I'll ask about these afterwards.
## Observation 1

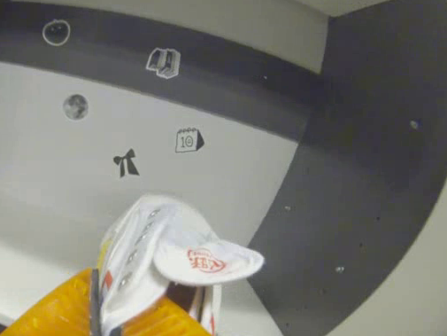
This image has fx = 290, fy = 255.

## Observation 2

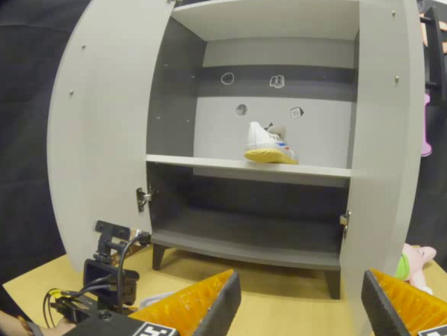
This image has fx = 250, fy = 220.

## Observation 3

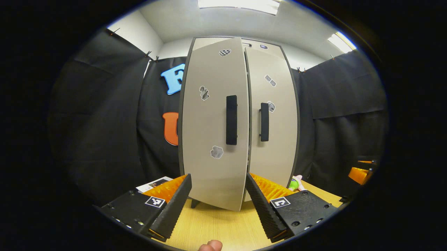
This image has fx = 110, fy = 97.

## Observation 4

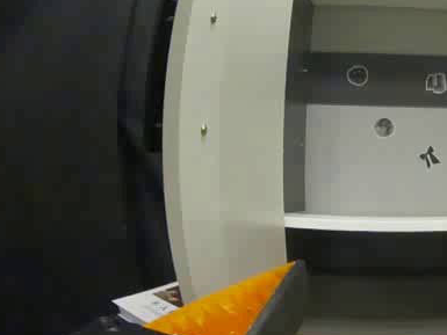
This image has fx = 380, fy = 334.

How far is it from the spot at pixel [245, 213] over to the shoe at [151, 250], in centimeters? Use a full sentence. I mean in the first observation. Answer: From the spot at pixel [245, 213] to the shoe at [151, 250] it is 31 cm.
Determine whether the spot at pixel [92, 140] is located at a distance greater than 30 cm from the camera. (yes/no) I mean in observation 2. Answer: Yes.
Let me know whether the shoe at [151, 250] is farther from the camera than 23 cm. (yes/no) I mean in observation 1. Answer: No.
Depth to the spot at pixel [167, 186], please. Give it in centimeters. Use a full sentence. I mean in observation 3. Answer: In camera coordinates, the spot at pixel [167, 186] has a depth of 10 cm.
